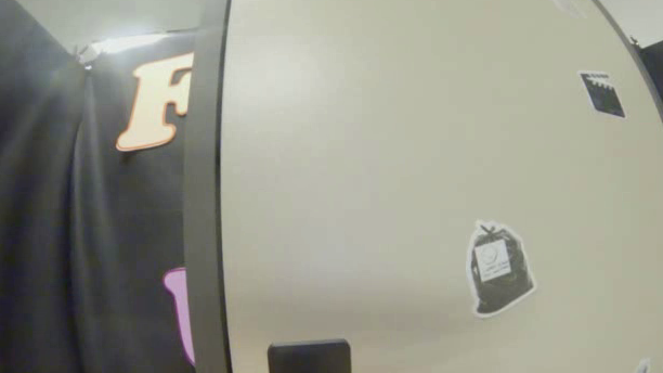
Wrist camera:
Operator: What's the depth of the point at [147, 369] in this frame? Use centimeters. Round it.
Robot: Maybe 48 centimeters.
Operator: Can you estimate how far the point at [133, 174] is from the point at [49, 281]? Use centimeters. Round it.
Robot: It comes to 31 centimeters.
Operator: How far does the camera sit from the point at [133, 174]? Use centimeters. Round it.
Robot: About 65 centimeters from the camera.
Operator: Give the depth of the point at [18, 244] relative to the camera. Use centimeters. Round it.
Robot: Approximately 49 centimeters.
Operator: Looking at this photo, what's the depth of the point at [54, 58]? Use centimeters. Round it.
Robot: Approximately 66 centimeters.
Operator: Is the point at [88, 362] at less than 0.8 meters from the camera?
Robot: yes
